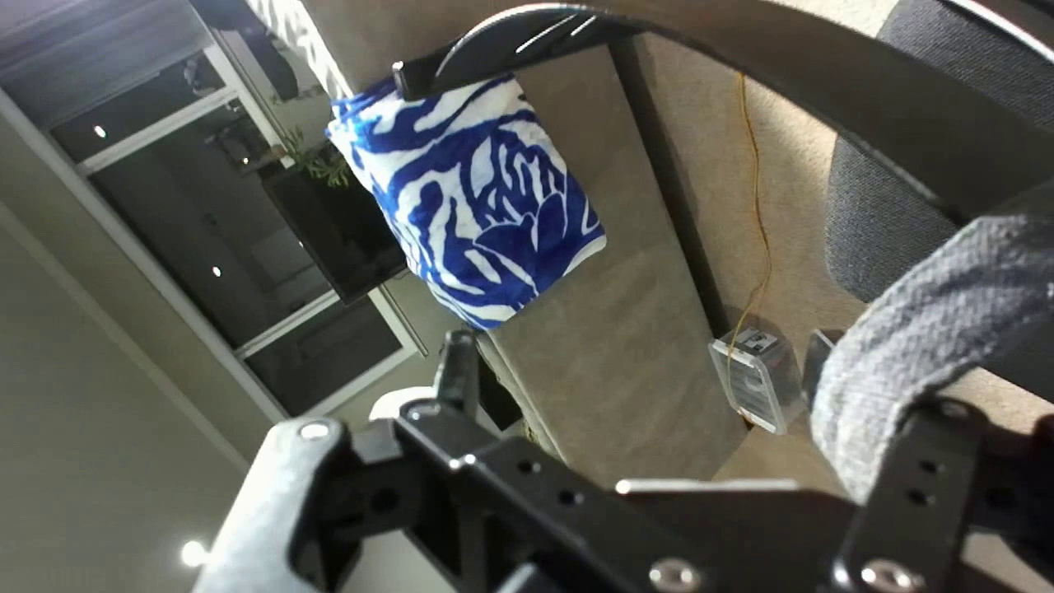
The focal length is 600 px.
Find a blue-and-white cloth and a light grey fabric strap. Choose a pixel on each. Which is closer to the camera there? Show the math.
Blue-and-white cloth: pixel (451, 155), depth ≈ 131.7 cm
Light grey fabric strap: pixel (964, 305), depth ≈ 12.1 cm
Comparison: 12.1 < 131.7
Closer to the camera: light grey fabric strap
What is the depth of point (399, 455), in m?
0.111
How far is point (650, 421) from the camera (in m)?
1.910
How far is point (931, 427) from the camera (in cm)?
11.1
